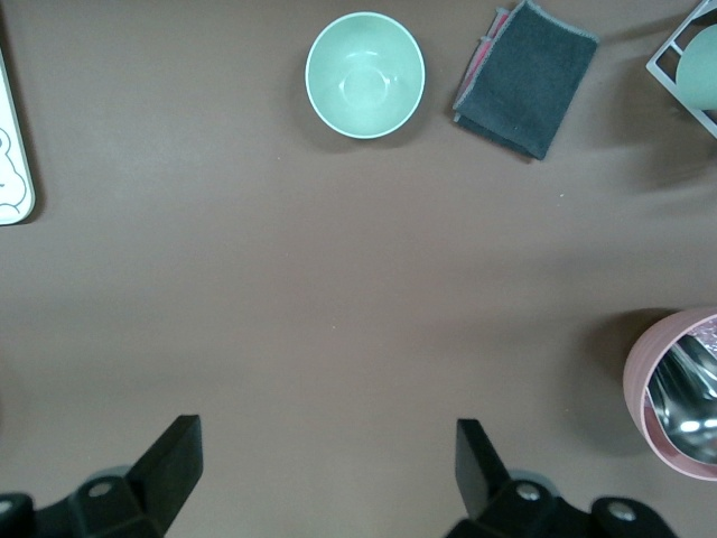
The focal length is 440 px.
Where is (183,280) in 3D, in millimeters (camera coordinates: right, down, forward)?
(-217, 12, 527)

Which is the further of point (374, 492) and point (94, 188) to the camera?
point (374, 492)

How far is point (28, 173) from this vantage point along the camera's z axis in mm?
497

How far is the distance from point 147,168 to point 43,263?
0.585ft

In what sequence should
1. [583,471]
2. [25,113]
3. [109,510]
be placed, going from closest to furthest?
[109,510] → [25,113] → [583,471]

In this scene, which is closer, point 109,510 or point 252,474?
point 109,510

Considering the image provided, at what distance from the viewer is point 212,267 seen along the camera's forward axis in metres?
0.52

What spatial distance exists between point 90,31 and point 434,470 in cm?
66.9

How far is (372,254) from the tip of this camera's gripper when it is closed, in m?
0.37

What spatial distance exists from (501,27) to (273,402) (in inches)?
20.13

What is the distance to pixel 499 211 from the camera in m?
0.51

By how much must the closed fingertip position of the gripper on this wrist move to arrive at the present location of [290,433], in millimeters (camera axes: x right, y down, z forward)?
(-81, 152, 401)

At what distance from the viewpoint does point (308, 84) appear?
44.4 cm

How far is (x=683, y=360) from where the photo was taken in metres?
0.50

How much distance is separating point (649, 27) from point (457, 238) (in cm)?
31.0

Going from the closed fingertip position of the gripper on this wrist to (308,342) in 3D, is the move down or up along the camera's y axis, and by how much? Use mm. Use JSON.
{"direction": "down", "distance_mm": 29}

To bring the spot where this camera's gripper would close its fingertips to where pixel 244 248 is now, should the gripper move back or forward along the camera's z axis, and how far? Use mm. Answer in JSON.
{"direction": "forward", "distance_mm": 356}

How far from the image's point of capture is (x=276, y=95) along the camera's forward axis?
0.49 m

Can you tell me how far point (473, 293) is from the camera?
0.53 meters

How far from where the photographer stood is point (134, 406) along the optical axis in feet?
1.83

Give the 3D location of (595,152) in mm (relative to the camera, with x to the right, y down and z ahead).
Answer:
(271, -137, 499)

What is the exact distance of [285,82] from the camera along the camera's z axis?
0.48 meters

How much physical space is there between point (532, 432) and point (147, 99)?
623 mm

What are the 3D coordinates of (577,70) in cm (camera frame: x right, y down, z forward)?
(23.9, -22.2, 47.5)

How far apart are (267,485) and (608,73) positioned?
25.94 inches

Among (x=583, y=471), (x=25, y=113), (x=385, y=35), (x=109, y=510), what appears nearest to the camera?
(x=109, y=510)

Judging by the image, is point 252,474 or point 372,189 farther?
point 252,474
